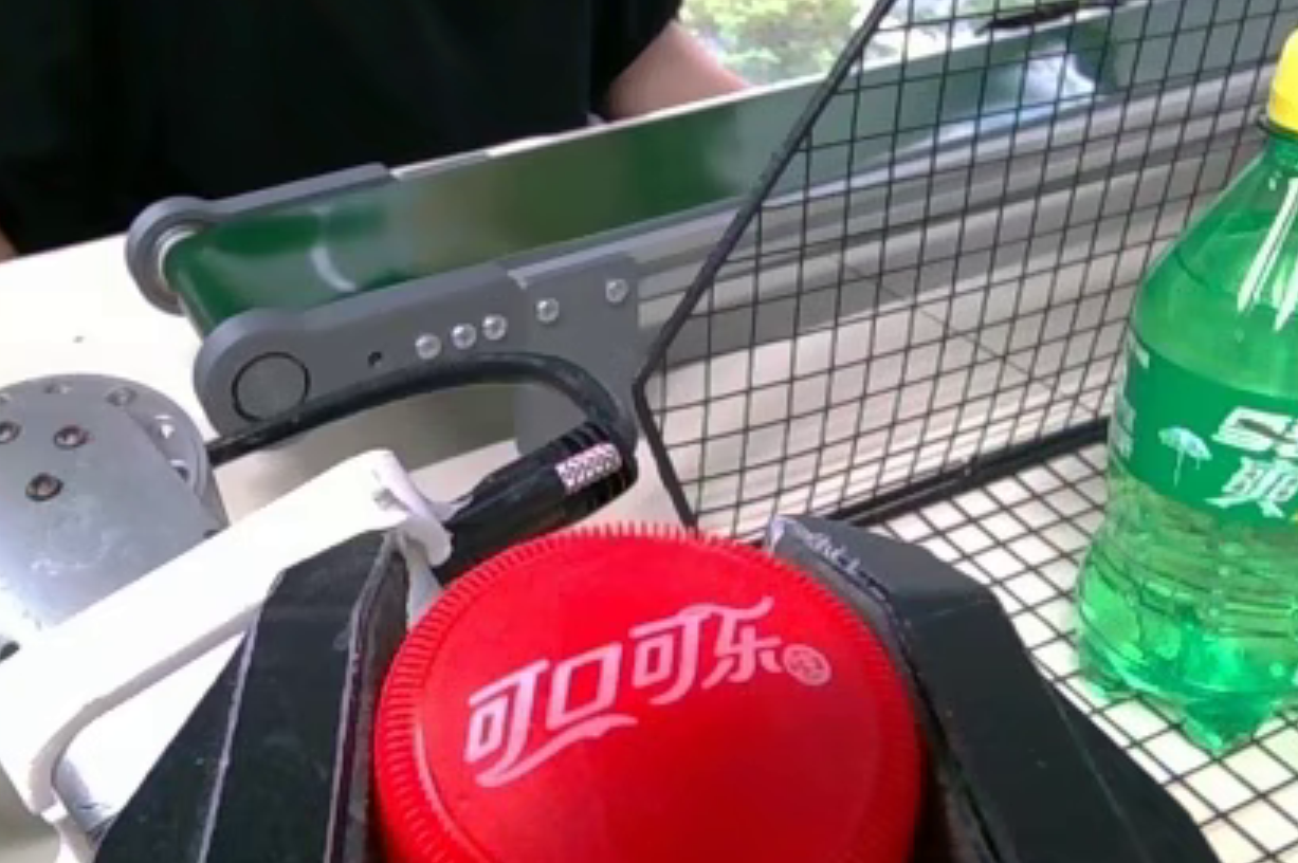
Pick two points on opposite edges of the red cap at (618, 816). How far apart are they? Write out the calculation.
Physical span: about 2.9 cm
Edges: (379, 816), (915, 816)
Apparent span = 915 - 379 = 536 px
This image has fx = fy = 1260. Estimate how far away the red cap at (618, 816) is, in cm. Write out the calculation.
Distance = focal length * physical span / apparent span = 1260 * 2.9 / 536 = 6.8 cm
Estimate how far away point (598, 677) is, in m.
0.07
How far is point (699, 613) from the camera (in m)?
0.07
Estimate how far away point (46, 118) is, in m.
0.65
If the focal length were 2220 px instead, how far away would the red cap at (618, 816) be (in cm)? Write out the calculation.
Distance = focal length * physical span / apparent span = 2220 * 2.9 / 536 = 12.0 cm
